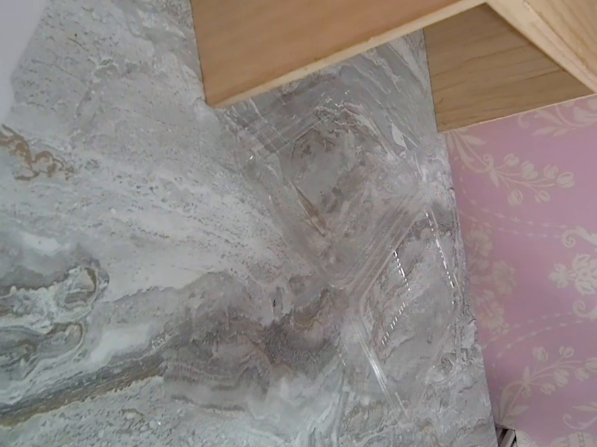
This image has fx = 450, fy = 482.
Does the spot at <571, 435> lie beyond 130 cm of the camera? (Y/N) N.
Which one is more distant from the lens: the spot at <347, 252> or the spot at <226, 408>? The spot at <347, 252>.
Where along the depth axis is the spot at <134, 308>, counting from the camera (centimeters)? Around 28.4 cm.
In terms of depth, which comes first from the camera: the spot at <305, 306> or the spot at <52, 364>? The spot at <52, 364>.
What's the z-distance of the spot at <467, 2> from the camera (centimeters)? Around 20.6 cm.
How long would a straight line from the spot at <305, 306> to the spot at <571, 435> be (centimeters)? Around 55.8 cm.
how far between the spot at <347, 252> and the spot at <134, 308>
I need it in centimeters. Around 21.3 cm.
